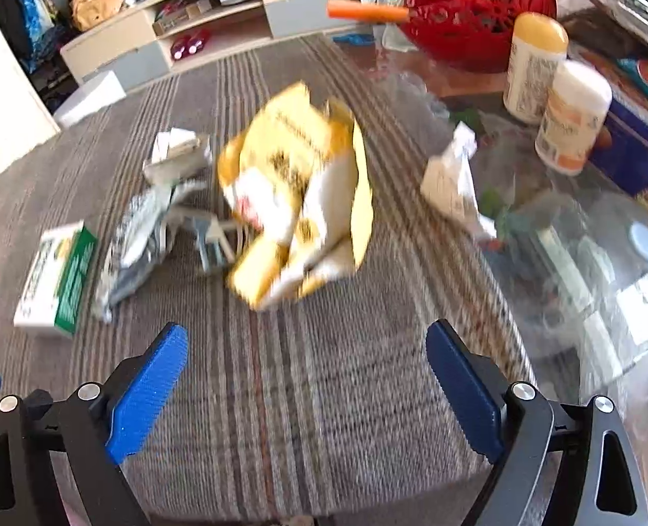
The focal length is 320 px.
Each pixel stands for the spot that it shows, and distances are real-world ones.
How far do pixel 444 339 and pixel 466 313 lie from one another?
3.07 inches

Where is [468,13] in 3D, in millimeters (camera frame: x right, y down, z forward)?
(139, -224, 208)

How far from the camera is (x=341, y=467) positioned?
134mm

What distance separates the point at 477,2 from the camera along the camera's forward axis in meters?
0.197

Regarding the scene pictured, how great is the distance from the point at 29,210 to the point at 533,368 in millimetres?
542

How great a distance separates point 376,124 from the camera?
0.257m

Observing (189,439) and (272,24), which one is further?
(272,24)

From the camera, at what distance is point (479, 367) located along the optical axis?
3.19 inches

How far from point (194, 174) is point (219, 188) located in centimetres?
3.6

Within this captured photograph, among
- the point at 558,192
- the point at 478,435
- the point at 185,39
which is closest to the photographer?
the point at 478,435

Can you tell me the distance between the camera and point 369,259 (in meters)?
0.192

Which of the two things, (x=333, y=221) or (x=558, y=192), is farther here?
(x=558, y=192)

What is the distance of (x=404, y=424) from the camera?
0.142 metres

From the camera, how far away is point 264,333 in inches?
6.95

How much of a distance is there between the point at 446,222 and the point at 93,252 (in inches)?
11.08

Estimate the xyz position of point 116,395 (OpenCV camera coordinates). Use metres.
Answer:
(-0.053, 0.036, 0.067)

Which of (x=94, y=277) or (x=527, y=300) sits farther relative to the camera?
(x=94, y=277)

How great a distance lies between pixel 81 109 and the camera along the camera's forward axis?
910mm

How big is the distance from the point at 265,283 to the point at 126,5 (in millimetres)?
1751

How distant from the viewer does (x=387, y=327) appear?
17.0 centimetres

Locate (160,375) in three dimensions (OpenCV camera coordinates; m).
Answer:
(-0.050, 0.036, 0.088)

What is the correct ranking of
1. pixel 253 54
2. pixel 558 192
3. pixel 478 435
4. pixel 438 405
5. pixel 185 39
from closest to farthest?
pixel 478 435, pixel 438 405, pixel 558 192, pixel 253 54, pixel 185 39
